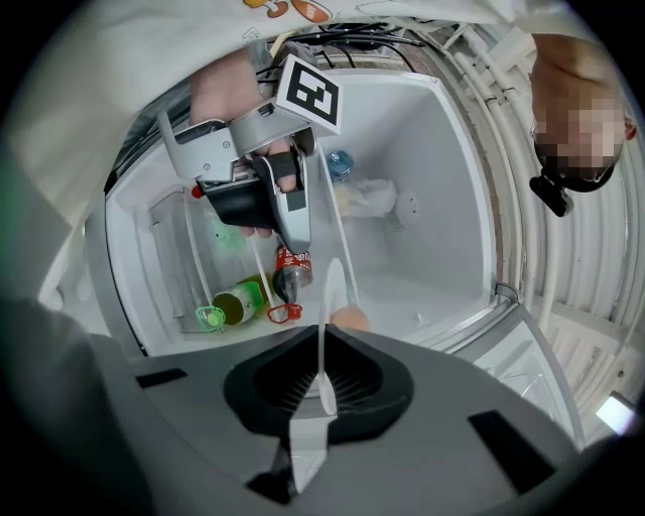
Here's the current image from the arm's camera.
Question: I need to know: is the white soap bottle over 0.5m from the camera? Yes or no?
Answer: not visible

Question: Where in the image do you see the green-capped bottle, and how far from the camera (in meters)?
Answer: (234, 300), 0.33m

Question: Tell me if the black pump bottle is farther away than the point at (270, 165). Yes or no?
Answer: no black pump bottle in view

